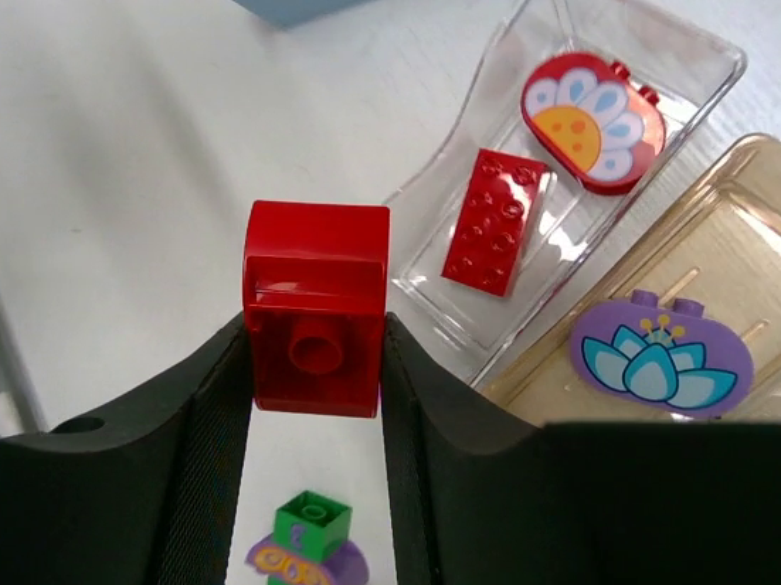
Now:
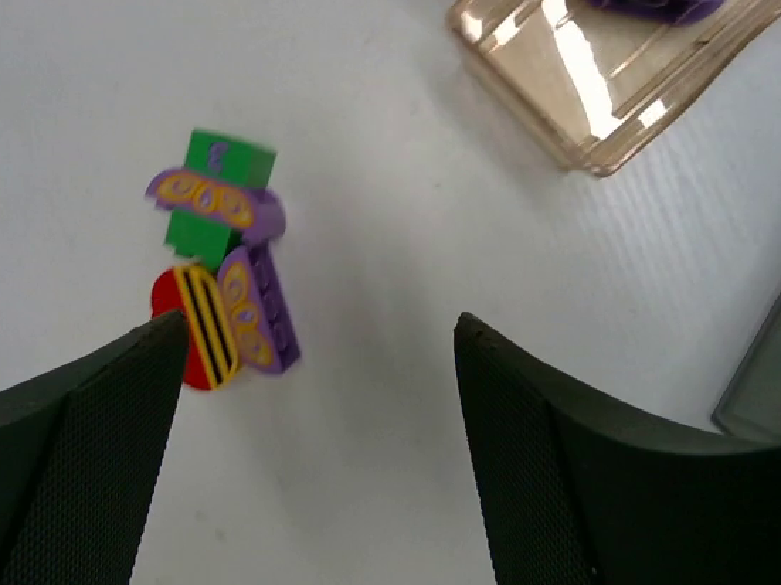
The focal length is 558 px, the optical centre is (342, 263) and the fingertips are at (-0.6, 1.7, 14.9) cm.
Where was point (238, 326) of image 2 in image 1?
out of view
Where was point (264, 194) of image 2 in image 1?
[342, 557]
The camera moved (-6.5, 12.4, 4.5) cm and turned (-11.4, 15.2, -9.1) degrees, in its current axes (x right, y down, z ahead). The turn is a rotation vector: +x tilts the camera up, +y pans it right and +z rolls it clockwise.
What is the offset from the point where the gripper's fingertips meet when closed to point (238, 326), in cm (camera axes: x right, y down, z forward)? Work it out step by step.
In image 1: out of view, so can't triangulate
Depth: about 26.4 cm
Right of the camera = (x - centre x) * depth / focal length = (238 - 342) * 26.4 / 558 = -4.9 cm
Down from the camera = (y - centre y) * depth / focal length = (326 - 263) * 26.4 / 558 = 3.0 cm
From the fingertips = (right, down, depth) - fingertips = (-4.9, 3.0, 26.4) - (-0.6, 1.7, 14.9) = (-4.3, 1.3, 11.5) cm
Is that point where the fingertips would close? no
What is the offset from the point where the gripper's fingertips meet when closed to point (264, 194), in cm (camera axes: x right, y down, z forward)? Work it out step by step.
In image 1: (342, 557)
Lens distortion: small
Corrected for the turn = (342, 557) rotated by (11.4, -15.2, 9.1) degrees = (159, 422)
Shift in y = 422 - 194 = 228 px
Pixels from centre = 422 - 263 = 159 px
Depth = (focal length * move down - pixels from centre * move ahead) / shift = (558 * 12.4 - 159 * 4.5) / 228 = (6919.2 - 715.5) / 228 = 6203.7 / 228 = 27.2 cm
Right of the camera = (x - centre x) * depth / focal length = (264 - 342) * 27.2 / 558 = -3.8 cm
Down from the camera = (y - centre y) * depth / focal length = (194 - 263) * 27.2 / 558 = -3.4 cm
From the fingertips = (right, down, depth) - fingertips = (-3.8, -3.4, 27.2) - (-0.6, 1.7, 14.9) = (-3.2, -5.1, 12.3) cm
Is that point where the fingertips would close? no
